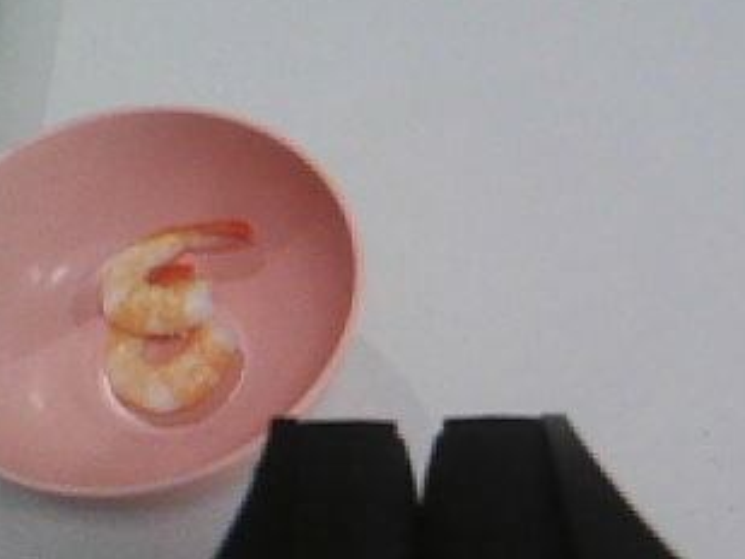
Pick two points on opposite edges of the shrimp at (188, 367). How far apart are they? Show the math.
Physical size ≈ 4.2 cm
Edge pixels: (108, 377), (239, 361)
Size in pixels = √((239 − 108)² + (377 − 361)²) = 132 px
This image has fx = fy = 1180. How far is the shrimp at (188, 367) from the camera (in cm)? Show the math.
Distance = focal length × physical size / size in pixels = 1180 × 4.2 / 132 = 37.5 cm
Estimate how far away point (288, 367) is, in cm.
37.3
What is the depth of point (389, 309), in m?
0.408
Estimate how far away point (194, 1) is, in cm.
49.9
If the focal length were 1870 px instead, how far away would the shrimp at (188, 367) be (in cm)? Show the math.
Distance = focal length × physical size / size in pixels = 1870 × 4.2 / 132 = 59.5 cm
